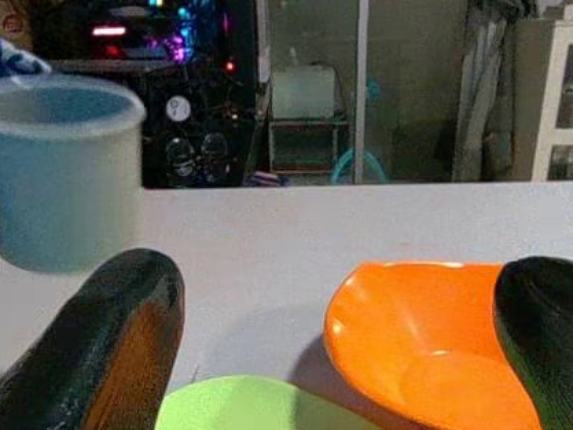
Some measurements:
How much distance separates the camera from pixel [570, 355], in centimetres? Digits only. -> 7.6
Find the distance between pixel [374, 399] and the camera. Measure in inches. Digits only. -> 10.5
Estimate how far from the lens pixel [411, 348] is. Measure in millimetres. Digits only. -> 377
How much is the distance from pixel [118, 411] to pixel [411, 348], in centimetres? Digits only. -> 33.3
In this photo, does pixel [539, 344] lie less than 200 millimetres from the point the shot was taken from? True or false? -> true
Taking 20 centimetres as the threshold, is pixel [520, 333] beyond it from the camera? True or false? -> false
